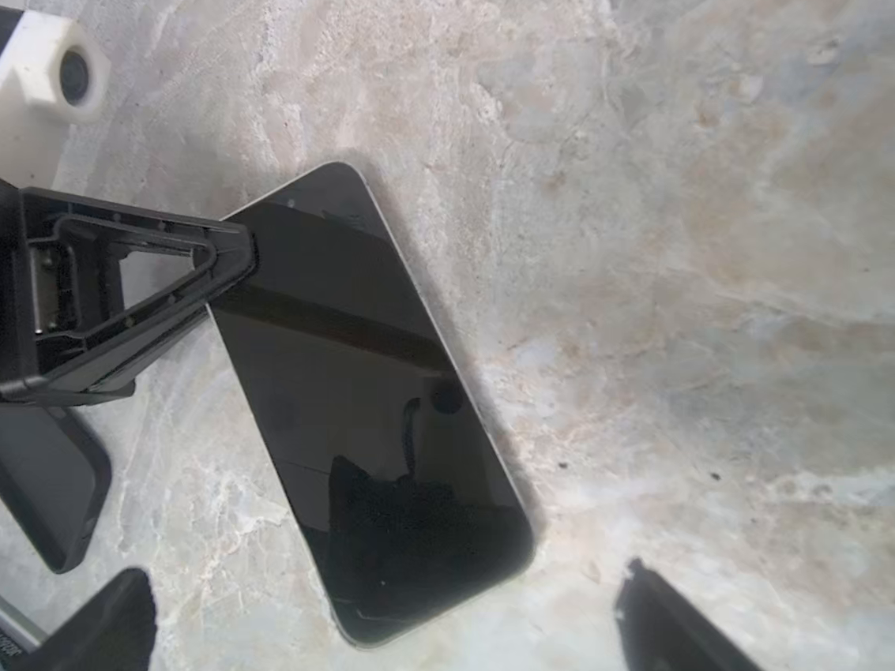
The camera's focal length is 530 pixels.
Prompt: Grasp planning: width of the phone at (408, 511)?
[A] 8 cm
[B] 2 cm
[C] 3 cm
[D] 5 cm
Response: [A] 8 cm

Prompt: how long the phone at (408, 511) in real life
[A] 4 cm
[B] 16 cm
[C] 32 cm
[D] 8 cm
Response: [B] 16 cm

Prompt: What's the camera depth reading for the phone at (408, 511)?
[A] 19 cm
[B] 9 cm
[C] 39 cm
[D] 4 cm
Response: [A] 19 cm

